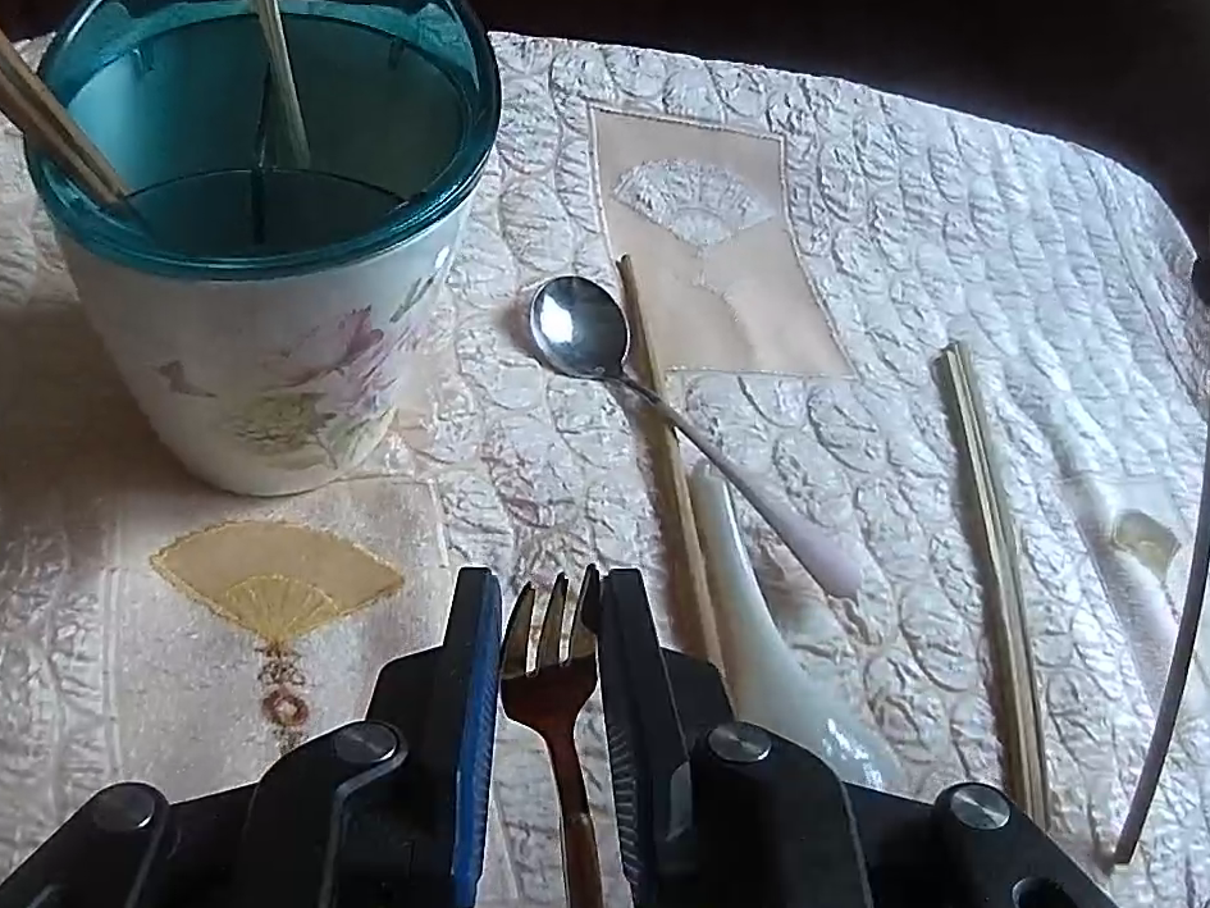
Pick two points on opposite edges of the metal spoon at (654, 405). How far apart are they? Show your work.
Actual size ≈ 16.8 cm
Edges: (538, 289), (849, 600)
Size in pixels = √((849 − 538)² + (600 − 289)²) = 440 px
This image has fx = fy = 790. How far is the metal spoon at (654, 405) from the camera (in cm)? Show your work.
Distance = focal length × actual size ÷ size in pixels = 790 × 16.8 ÷ 440 = 30.2 cm
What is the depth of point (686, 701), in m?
0.091
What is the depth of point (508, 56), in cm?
33.3
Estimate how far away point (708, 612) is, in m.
0.243
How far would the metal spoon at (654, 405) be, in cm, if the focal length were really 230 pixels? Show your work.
Distance = focal length × actual size ÷ size in pixels = 230 × 16.8 ÷ 440 = 8.8 cm
